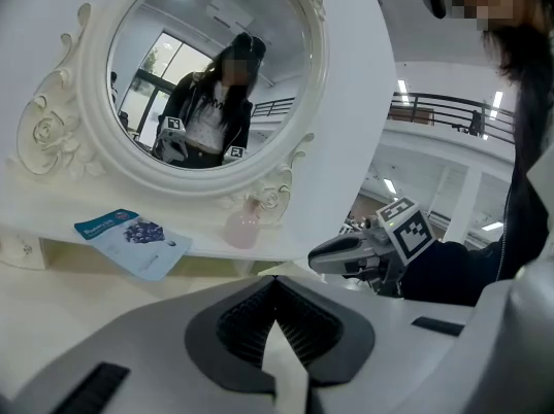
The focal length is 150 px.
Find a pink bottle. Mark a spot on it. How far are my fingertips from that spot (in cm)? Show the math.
Where the fingertips would meet: pixel (290, 270), depth: about 11.0 cm
Pink bottle: pixel (243, 226), depth: about 31.0 cm
Ahead = object depth - fingertip depth = 31.0 - 11.0 = 20.0 cm
Right of the fingertips: about -8.0 cm
Down from the fingertips: about 0.1 cm
Total distance = sqrt(ahead^2 + right^2 + down^2) = sqrt(20.0^2 + (-8.0)^2 + 0.1^2) = 21.5 cm
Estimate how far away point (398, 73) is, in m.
3.102
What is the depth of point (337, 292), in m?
0.068
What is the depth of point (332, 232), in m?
0.851
